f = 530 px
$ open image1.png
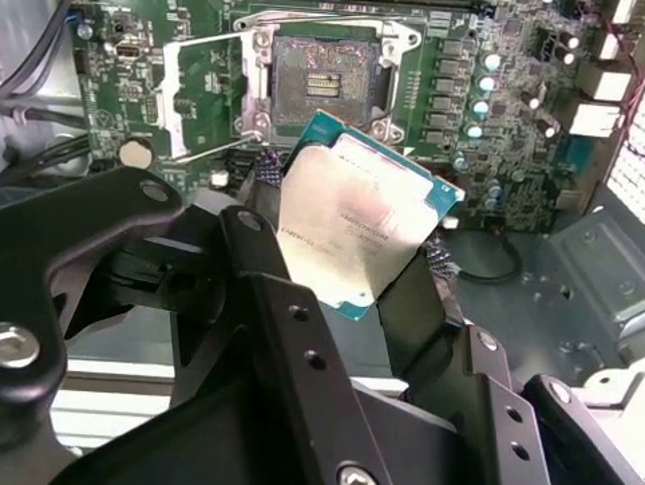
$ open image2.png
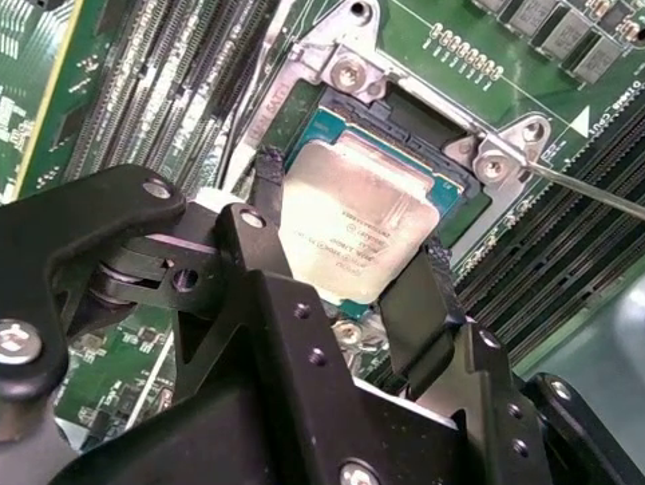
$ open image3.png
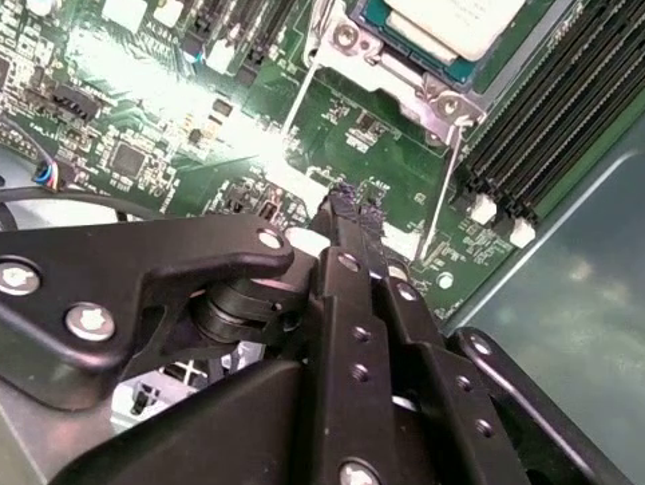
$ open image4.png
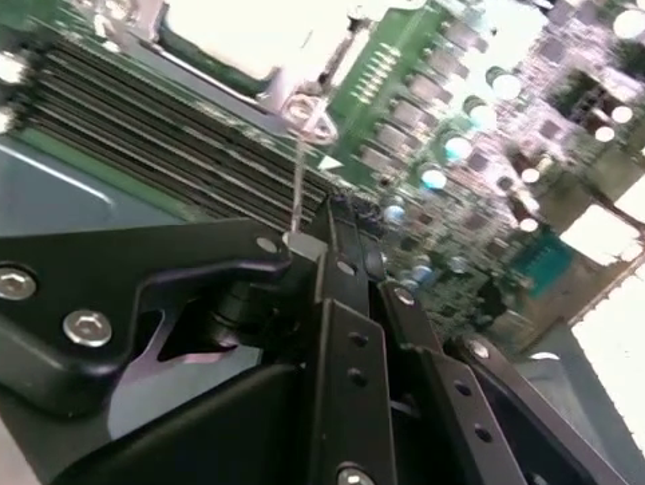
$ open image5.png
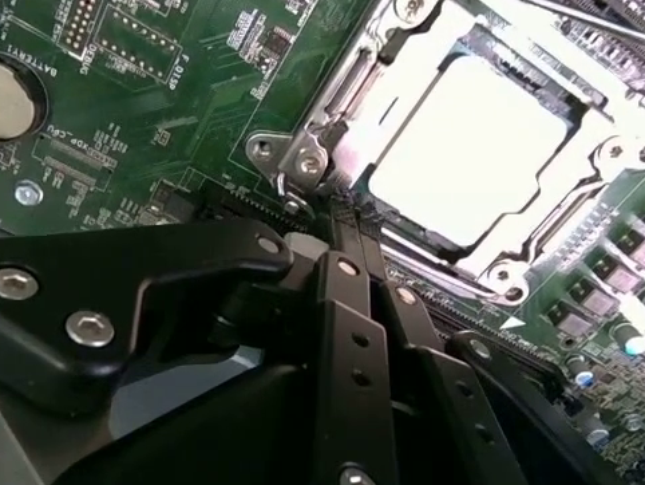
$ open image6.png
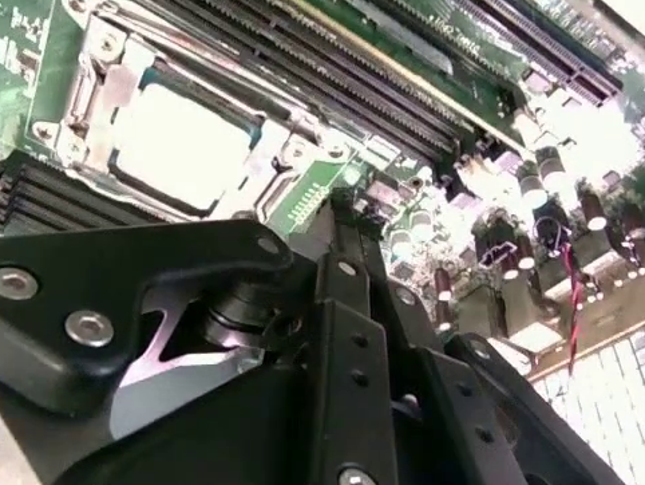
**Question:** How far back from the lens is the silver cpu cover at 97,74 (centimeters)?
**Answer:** 17.2 cm

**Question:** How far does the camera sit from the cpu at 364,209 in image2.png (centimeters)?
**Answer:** 14.3 cm

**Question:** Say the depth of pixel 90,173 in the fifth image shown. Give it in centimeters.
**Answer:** 15.0 cm

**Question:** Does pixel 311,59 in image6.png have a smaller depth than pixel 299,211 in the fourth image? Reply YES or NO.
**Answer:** YES

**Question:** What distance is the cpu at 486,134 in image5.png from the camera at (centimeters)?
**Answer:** 14.2 cm

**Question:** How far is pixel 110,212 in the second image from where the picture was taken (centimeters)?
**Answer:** 9.1 cm

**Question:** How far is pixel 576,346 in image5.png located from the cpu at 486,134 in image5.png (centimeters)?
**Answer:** 9.2 cm

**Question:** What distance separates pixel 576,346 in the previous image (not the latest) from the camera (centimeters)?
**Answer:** 18.8 cm

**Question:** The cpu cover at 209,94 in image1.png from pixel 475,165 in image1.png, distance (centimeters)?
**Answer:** 16.9 cm

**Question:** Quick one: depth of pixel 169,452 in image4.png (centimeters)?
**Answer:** 6.2 cm

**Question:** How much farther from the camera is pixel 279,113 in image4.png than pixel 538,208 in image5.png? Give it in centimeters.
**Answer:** 3.9 cm

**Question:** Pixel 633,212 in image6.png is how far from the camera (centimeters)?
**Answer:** 19.3 cm

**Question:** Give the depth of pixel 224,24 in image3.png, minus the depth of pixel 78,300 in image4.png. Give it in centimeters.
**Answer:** 11.1 cm

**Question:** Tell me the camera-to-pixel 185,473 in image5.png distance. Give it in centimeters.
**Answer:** 6.3 cm

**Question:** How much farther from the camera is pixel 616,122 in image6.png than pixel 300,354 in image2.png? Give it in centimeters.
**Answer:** 9.8 cm

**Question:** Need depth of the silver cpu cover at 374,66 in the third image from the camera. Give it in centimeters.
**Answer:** 19.3 cm

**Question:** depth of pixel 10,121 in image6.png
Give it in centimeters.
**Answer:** 19.4 cm

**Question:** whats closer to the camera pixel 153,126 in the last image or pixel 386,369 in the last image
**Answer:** pixel 386,369 in the last image

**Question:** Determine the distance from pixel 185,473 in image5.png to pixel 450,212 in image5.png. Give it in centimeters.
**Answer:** 11.0 cm

